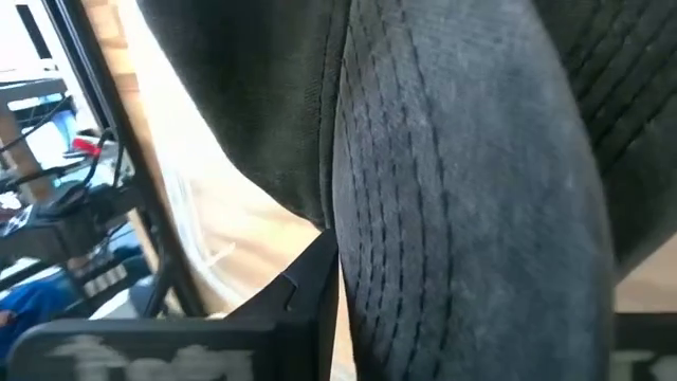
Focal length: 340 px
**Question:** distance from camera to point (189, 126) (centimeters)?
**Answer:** 40.5 cm from the camera.

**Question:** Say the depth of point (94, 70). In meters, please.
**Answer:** About 0.460 m.

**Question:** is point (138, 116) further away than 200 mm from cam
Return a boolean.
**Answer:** True

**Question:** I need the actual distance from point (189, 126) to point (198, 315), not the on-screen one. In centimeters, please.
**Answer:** Just about 40.6 cm.

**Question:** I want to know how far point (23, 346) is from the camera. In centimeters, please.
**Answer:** Point (23, 346) sits about 3.4 cm away.

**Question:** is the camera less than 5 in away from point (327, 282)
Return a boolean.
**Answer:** True

